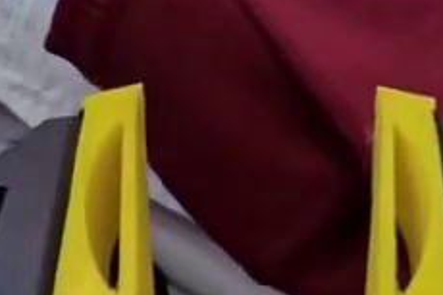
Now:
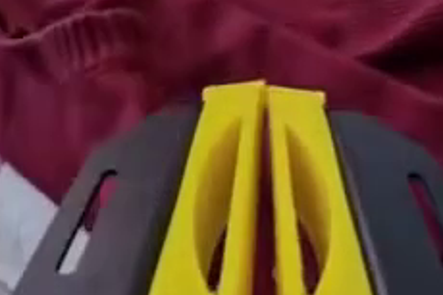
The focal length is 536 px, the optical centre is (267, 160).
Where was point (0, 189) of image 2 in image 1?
out of view
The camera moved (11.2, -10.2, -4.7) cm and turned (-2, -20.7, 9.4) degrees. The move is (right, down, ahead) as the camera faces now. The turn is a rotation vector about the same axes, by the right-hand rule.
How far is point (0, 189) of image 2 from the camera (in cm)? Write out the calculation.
In image 1: out of view, so can't triangulate
Depth by eye ≈ 29.4 cm
